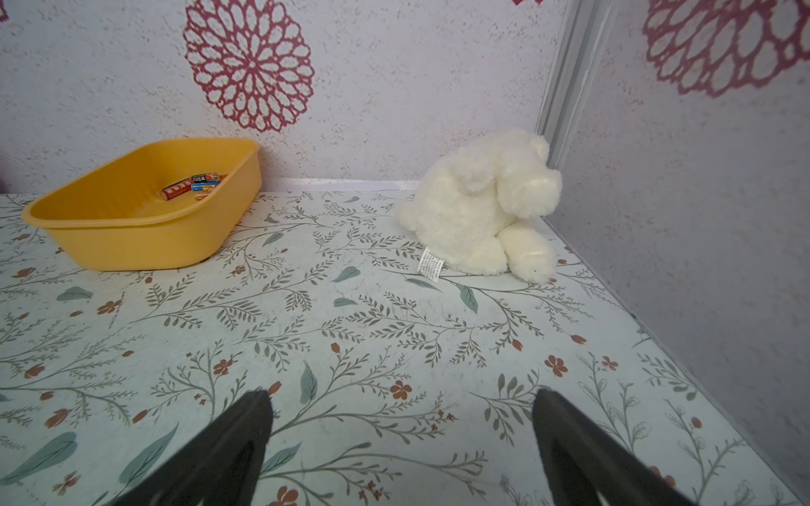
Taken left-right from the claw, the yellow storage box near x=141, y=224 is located 24.6 cm left.
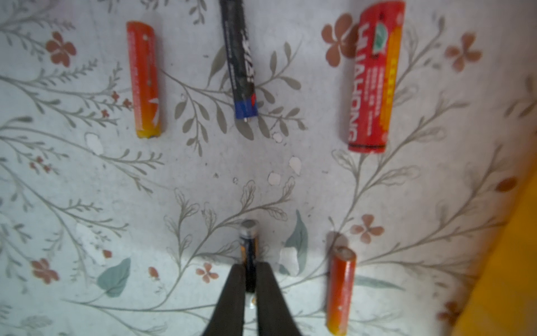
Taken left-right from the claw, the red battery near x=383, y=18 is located 4.2 cm right.
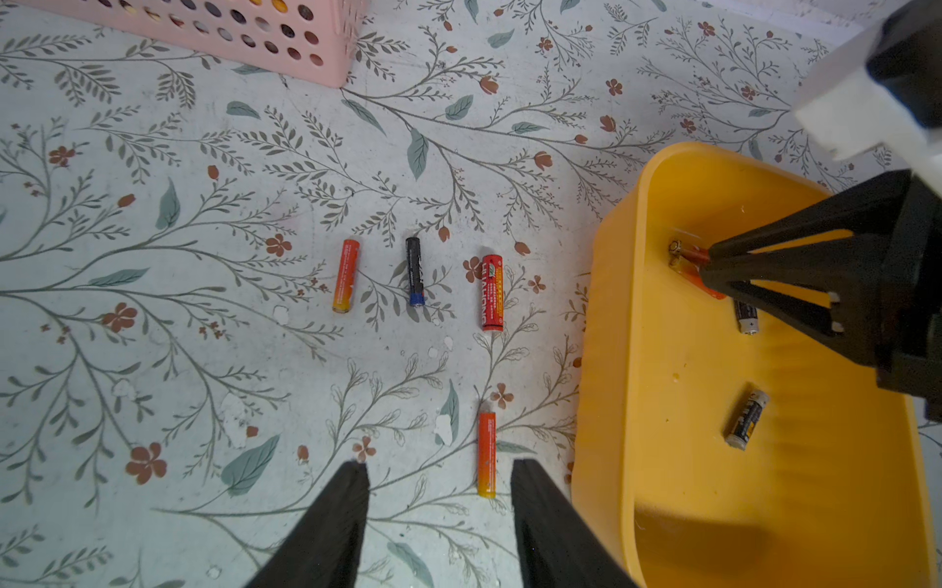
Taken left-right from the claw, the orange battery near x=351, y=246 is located 6.1 cm left.
